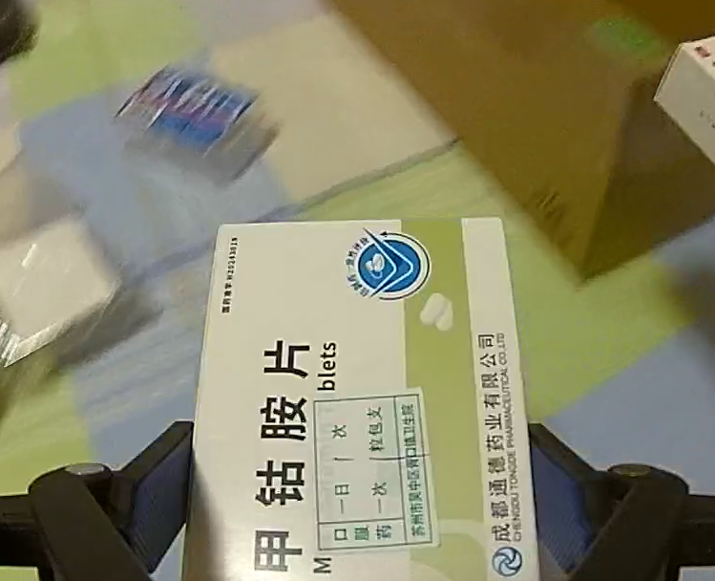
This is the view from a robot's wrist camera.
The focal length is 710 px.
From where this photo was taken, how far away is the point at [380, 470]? The estimated depth of the point at [380, 470] from the camera is 137 mm.
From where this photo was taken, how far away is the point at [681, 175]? The estimated depth of the point at [681, 175] from the camera is 317 mm.
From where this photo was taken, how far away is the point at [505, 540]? The estimated depth of the point at [505, 540] from the camera is 128 mm.
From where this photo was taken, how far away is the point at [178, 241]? The estimated depth of the point at [178, 241] from the camera is 377 mm.
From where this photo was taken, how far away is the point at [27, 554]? The estimated depth of the point at [27, 554] from the camera is 88 mm.
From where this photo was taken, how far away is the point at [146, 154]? The estimated depth of the point at [146, 154] from the camera is 419 mm.
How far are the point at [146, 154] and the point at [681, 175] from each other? Measured point to point, the point at [146, 154] and the point at [681, 175] are 306 mm apart.
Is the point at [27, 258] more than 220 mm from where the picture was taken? Yep.
